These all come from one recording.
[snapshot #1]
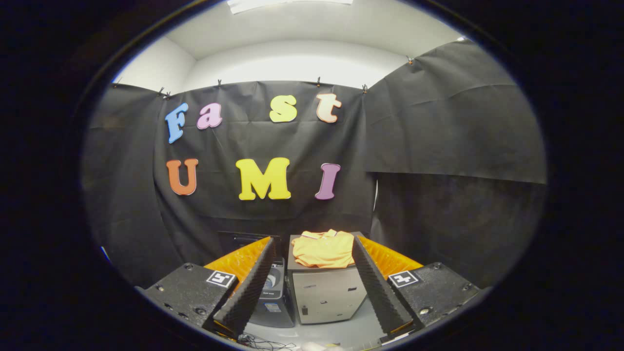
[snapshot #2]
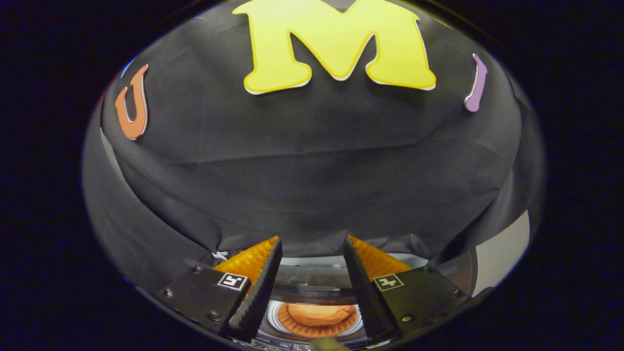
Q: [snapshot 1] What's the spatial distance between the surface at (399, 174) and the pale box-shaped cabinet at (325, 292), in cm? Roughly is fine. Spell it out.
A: Eighty-two centimetres.
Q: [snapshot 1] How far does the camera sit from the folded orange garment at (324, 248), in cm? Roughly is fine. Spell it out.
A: Fifty-eight centimetres.
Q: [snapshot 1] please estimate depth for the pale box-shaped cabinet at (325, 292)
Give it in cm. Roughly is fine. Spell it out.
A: Fifty-one centimetres.
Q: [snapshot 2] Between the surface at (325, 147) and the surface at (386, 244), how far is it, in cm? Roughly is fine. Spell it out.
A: One hundred three centimetres.
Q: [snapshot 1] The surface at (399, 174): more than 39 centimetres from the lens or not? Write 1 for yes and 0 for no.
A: 1
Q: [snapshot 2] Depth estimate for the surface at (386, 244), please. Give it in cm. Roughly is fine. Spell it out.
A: Ninety-eight centimetres.
